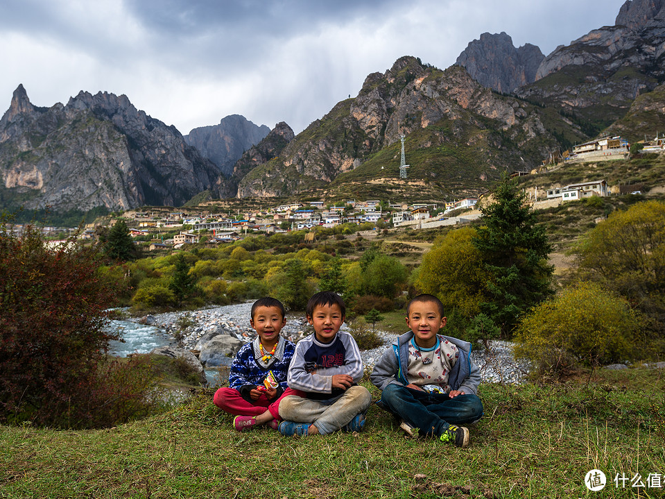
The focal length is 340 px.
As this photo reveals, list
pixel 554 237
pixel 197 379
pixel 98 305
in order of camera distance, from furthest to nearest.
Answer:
pixel 554 237
pixel 197 379
pixel 98 305

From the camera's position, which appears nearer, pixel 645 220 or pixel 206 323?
pixel 645 220

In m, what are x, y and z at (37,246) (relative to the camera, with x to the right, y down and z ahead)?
(-5.07, -0.04, 5.79)

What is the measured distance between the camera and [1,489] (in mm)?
2099

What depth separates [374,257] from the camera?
3246 cm

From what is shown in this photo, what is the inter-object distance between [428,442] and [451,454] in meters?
0.31

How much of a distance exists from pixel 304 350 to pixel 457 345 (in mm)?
1598

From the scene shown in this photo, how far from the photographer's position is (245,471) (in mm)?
2373

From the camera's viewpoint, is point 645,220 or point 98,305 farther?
point 645,220

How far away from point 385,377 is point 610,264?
17.2 meters

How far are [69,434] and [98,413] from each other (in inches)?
70.3

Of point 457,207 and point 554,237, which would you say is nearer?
point 554,237

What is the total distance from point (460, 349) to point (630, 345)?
11.8 meters

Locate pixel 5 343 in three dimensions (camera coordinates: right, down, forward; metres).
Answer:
(-4.10, 1.17, 4.21)

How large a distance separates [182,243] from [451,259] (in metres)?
66.9

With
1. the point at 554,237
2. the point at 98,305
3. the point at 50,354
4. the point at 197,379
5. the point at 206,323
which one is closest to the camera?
the point at 50,354

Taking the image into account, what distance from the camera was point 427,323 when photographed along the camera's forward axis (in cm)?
340

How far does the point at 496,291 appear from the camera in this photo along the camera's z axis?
1544cm

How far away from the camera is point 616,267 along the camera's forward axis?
15.6 m

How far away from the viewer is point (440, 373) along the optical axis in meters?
3.45

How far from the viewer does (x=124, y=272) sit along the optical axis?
28475mm

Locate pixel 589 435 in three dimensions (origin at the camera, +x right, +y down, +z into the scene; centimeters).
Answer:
(220, 160, 296)

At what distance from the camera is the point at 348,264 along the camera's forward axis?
38152 mm
